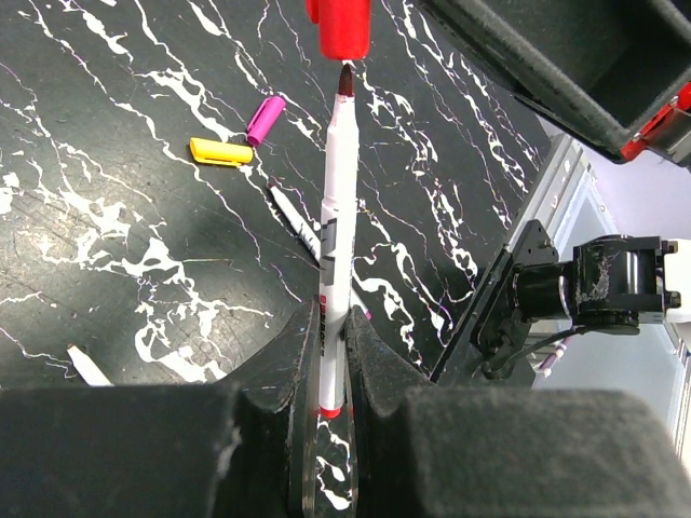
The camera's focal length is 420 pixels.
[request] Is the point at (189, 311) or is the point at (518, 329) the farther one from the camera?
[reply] The point at (518, 329).
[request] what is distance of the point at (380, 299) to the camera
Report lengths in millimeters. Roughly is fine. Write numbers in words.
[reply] Three hundred sixty-three millimetres.
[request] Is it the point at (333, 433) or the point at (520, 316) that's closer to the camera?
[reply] The point at (333, 433).
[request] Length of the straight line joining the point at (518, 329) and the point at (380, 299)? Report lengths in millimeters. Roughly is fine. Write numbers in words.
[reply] One hundred ninety-four millimetres.
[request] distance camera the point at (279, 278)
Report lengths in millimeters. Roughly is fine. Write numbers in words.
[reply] Three hundred eight millimetres.
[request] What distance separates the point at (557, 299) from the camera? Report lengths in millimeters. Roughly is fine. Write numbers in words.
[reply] Four hundred twenty-four millimetres.
